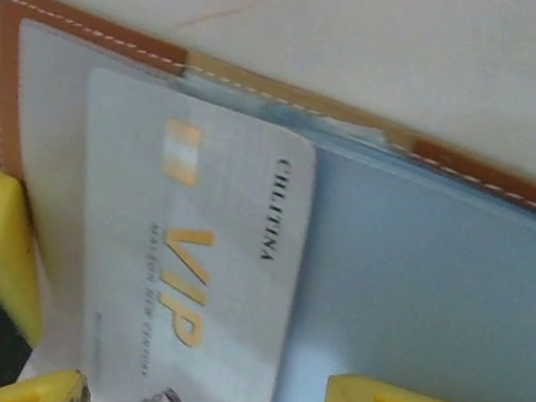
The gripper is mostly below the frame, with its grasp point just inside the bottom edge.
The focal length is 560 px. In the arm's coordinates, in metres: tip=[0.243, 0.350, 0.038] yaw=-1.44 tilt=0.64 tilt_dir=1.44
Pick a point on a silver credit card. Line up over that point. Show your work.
Silver credit card: at (203, 270)
Going straight down, the gripper lands at: (275, 338)
Offset right in the image ≈ -0.017 m
Offset up in the image ≈ 0.009 m
Image right, in the arm's axes = (cos(yaw), sin(yaw)) = (cos(-1.44), sin(-1.44)) = (0.130, -0.991)
Image up, in the arm's axes = (-sin(yaw), cos(yaw)) = (0.991, 0.130)
Move = offset right × image right + offset up × image up = -0.017 × (0.130, -0.991) + 0.009 × (0.991, 0.130) = (0.007, 0.018) m
Target = tip + move = (0.243, 0.350) + (0.007, 0.018) = (0.250, 0.368) m
Length of the move = √(0.007² + 0.018²) = 0.019 m
Lined up to begin with (within 0.02 m)? 0.019 < 0.02, so yes
